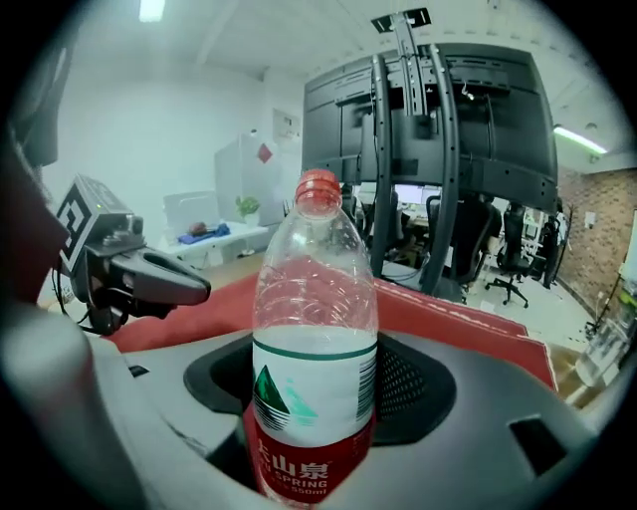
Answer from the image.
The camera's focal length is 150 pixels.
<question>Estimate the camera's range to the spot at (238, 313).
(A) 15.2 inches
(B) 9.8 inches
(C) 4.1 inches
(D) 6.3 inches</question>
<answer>(B) 9.8 inches</answer>
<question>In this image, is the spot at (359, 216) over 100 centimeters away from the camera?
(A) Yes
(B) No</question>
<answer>(A) Yes</answer>
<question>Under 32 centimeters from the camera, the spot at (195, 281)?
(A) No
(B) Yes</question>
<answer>(B) Yes</answer>
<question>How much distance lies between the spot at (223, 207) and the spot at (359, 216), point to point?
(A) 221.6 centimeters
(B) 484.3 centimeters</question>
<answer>(A) 221.6 centimeters</answer>
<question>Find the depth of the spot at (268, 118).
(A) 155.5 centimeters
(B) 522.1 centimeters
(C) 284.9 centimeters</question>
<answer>(A) 155.5 centimeters</answer>
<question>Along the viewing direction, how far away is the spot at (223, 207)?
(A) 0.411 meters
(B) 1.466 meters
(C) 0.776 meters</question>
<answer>(B) 1.466 meters</answer>
